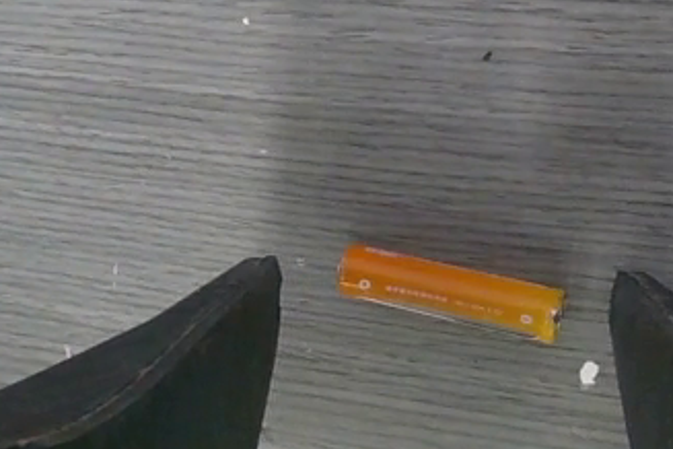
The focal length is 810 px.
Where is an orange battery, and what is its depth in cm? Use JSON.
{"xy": [375, 274], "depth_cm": 15.2}
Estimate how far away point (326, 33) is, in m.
0.156
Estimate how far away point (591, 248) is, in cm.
15.2
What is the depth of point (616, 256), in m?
0.151
